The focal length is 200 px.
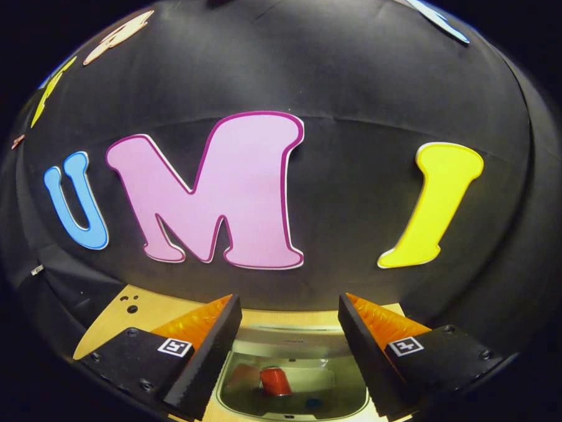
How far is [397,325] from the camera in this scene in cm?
8.1

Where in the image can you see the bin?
(294, 342)

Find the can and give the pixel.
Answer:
(276, 381)

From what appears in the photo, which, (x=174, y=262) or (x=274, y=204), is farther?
(x=174, y=262)

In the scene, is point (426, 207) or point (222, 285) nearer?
point (426, 207)

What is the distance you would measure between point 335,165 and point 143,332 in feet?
0.896

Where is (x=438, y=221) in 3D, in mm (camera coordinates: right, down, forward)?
(284, 20, 281)

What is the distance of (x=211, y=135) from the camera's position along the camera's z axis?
9.42 inches

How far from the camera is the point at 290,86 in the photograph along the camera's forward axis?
0.202 m

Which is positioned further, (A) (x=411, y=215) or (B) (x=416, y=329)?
(A) (x=411, y=215)

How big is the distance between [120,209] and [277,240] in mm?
333

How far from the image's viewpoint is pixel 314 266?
14.19 inches

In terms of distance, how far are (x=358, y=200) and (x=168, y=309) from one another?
731mm

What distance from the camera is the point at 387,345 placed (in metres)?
0.060

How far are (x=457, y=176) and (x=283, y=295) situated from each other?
0.454 m

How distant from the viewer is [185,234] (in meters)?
0.333

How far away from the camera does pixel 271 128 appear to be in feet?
0.759

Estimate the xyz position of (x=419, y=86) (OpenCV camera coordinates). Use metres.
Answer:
(0.187, -0.197, 0.171)

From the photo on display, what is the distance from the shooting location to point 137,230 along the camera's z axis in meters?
0.340
